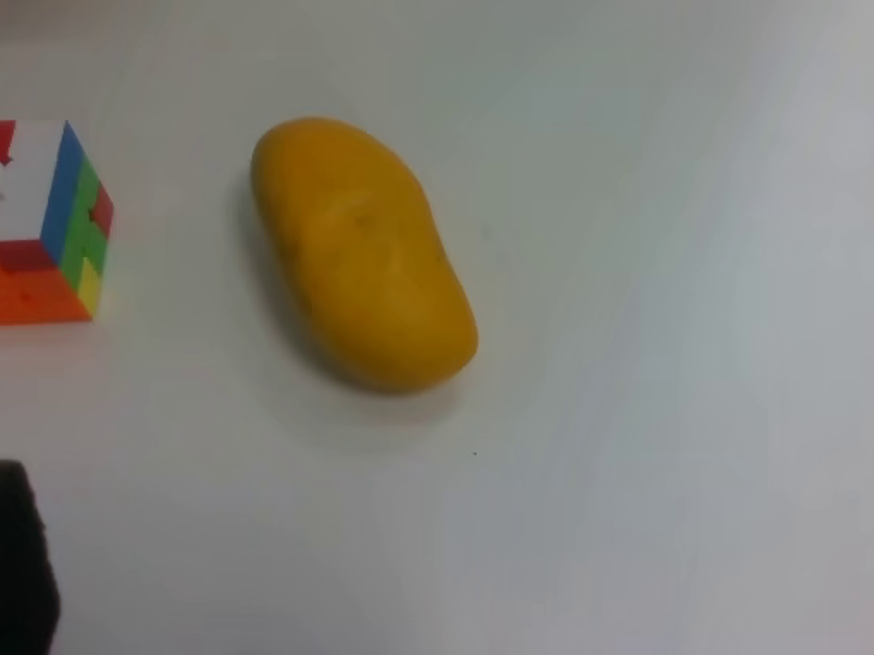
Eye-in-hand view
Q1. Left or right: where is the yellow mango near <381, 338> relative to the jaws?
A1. For the yellow mango near <381, 338>, it's left.

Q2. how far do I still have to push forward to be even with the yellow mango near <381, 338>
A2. Close to 6.9 in.

